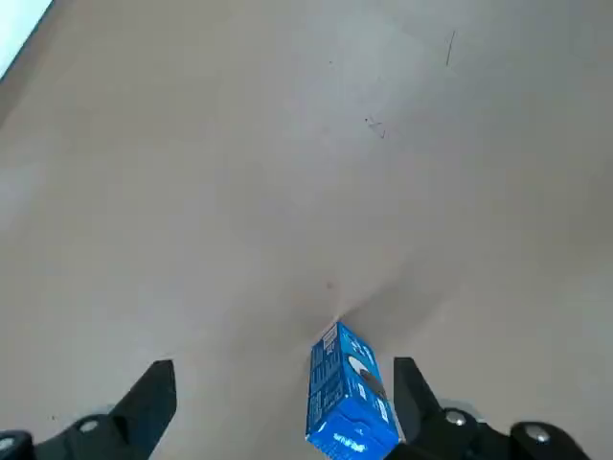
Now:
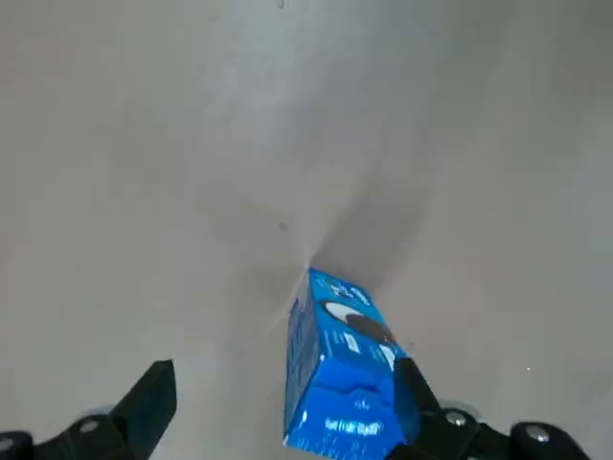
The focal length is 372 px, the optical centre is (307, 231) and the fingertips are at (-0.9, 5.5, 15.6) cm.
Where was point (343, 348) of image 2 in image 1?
[357, 393]
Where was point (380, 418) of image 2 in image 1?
[367, 443]
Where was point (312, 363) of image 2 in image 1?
[336, 396]
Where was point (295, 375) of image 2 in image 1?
[317, 398]
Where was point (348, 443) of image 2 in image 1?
[342, 452]
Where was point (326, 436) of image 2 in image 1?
[331, 443]
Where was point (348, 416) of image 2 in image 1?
[349, 435]
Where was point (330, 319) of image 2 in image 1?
[351, 370]
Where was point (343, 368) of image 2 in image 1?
[356, 406]
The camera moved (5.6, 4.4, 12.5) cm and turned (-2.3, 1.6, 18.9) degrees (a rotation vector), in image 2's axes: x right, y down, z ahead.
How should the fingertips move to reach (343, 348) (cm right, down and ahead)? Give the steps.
Same point in image 1: (357, 393)
Lens distortion: small
With the camera's turn undone = (357, 393) rotated by (2.3, -1.6, -18.9) degrees = (392, 352)
Disparity in x = 392 - 343 = 49 px
Pixels from centre = 392 - 307 = 85 px
Depth = (focal length * move right - pixels from centre * move ahead) / disparity = (372 * 5.6 - 85 * 12.5) / 49 = (2083.2 - 1062.5) / 49 = 1020.7 / 49 = 20.8 cm
Right of the camera = (x - centre x) * depth / focal length = (343 - 307) * 20.8 / 372 = 2.0 cm
Down from the camera = (y - centre y) * depth / focal length = (348 - 231) * 20.8 / 372 = 6.5 cm
From the fingertips = (right, down, depth) - fingertips = (2.0, 6.5, 20.8) - (-0.9, 5.5, 15.6) = (2.9, 1.0, 5.2) cm
Between the fingers? no
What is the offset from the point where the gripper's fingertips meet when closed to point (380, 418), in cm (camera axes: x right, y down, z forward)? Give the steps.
Same point in image 1: (367, 443)
Lens distortion: small
With the camera's turn undone = (367, 443) rotated by (2.3, -1.6, -18.9) degrees = (417, 395)
Disparity in x = 417 - 380 = 37 px
Pixels from centre = 417 - 307 = 110 px
Depth = (focal length * move right - pixels from centre * move ahead) / disparity = (372 * 5.6 - 110 * 12.5) / 37 = (2083.2 - 1375) / 37 = 708.2 / 37 = 19.1 cm
Right of the camera = (x - centre x) * depth / focal length = (380 - 307) * 19.1 / 372 = 3.7 cm
Down from the camera = (y - centre y) * depth / focal length = (418 - 231) * 19.1 / 372 = 9.6 cm
From the fingertips = (right, down, depth) - fingertips = (3.7, 9.6, 19.1) - (-0.9, 5.5, 15.6) = (4.6, 4.1, 3.5) cm
Between the fingers? no
